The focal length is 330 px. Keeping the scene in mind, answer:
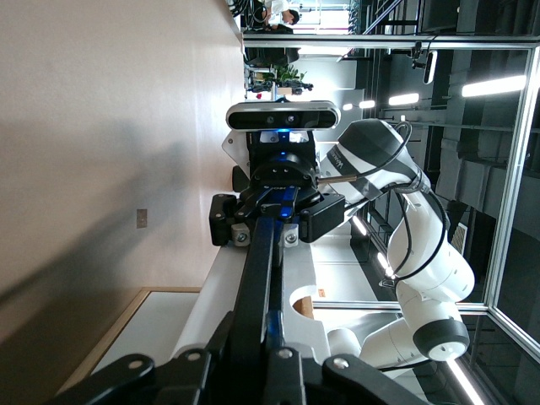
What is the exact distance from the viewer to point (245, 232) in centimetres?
26.5

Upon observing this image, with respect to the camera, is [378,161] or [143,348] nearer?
[143,348]

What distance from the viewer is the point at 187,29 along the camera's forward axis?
58.4 centimetres

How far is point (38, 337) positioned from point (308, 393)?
22.1 cm

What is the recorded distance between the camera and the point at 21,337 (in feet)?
0.713

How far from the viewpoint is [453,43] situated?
1.319 m

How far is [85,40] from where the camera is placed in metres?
0.284

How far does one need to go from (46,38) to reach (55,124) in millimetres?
61

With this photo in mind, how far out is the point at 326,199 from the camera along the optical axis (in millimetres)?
303

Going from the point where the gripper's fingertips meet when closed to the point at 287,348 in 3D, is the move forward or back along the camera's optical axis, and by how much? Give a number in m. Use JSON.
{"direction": "back", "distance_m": 0.044}

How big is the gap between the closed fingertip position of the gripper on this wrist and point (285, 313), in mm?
33

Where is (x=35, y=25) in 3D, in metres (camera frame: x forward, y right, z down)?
(0.227, -0.166, -0.126)

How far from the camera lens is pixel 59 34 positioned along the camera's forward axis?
0.251 meters

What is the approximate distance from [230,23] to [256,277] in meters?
1.106

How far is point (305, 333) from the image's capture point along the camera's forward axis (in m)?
0.178

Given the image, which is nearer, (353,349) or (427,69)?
(353,349)

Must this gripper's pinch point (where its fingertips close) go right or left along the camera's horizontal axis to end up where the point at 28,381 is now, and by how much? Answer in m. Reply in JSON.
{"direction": "left", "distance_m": 0.158}

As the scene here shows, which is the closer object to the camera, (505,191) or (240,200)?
(240,200)

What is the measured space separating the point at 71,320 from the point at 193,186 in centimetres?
39.7

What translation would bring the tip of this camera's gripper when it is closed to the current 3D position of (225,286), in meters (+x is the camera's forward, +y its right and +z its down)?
(0.057, -0.021, -0.008)

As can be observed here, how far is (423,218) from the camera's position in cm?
55.9

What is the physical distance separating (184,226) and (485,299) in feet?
5.152

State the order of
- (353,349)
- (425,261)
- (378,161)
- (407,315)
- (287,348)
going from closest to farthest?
(287,348), (378,161), (425,261), (407,315), (353,349)

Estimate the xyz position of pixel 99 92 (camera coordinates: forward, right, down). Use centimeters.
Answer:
(30.7, -16.4, -10.8)

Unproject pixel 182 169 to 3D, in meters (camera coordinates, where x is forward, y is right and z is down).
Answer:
(0.571, -0.157, -0.065)

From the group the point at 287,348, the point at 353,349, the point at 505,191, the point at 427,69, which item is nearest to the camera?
the point at 287,348

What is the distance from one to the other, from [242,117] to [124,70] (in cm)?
16.7
